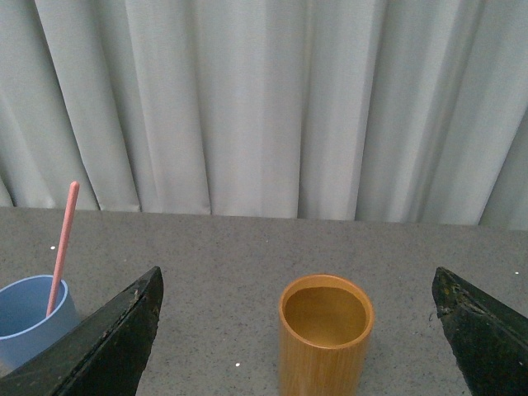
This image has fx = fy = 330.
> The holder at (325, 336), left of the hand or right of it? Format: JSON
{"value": "right"}
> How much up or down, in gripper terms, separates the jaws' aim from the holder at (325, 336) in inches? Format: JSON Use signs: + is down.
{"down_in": 8.7}
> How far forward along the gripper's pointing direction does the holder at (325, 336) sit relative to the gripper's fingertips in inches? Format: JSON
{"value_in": 5.9}
